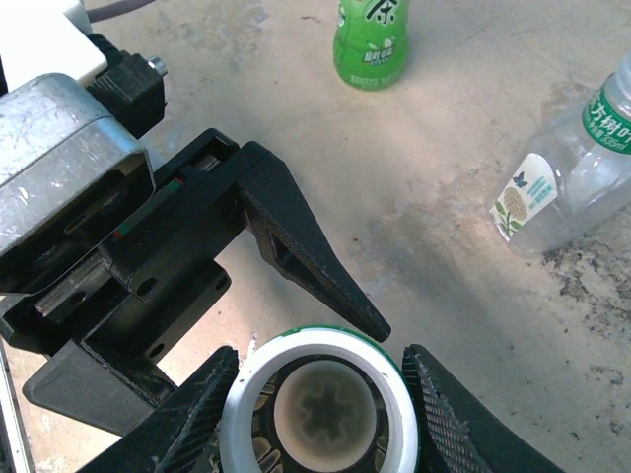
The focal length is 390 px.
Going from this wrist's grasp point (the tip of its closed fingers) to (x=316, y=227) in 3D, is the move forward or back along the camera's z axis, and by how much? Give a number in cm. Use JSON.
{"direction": "forward", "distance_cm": 4.8}

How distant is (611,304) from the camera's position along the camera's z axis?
275mm

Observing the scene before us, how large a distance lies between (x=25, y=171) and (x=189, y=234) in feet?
0.23

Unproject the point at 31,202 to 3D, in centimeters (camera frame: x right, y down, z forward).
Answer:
(-5.6, -0.6, 7.5)

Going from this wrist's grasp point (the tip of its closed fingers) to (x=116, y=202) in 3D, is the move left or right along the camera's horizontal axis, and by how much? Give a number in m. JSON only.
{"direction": "left", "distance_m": 0.056}

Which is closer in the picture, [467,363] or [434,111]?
[467,363]

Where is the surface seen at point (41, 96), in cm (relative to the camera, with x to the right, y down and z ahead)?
(-5.5, -2.8, 7.6)

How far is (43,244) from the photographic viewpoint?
9.1 centimetres

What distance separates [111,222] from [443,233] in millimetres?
248

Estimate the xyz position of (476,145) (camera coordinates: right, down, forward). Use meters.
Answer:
(0.140, -0.077, 0.335)

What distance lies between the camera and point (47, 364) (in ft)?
0.38

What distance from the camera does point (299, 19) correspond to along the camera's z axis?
16.14 inches

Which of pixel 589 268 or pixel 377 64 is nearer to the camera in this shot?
pixel 589 268

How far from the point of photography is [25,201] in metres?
0.07

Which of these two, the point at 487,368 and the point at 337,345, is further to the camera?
the point at 487,368

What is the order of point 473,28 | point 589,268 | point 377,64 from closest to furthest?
point 589,268
point 377,64
point 473,28

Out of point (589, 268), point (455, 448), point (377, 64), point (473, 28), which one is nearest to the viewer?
point (455, 448)

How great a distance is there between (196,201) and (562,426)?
0.866ft

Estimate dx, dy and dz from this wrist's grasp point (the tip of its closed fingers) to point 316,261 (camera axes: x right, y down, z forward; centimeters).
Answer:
(-0.1, -2.3, 4.4)

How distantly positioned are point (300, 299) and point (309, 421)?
0.660 ft

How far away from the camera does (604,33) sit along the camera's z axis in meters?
0.38

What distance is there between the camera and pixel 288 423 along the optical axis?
0.281 ft

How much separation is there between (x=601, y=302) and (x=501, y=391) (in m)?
0.10

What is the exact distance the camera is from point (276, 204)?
5.64 inches

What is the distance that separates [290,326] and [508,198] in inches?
6.97

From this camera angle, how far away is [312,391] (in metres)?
0.09

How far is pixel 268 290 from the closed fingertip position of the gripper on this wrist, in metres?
0.20
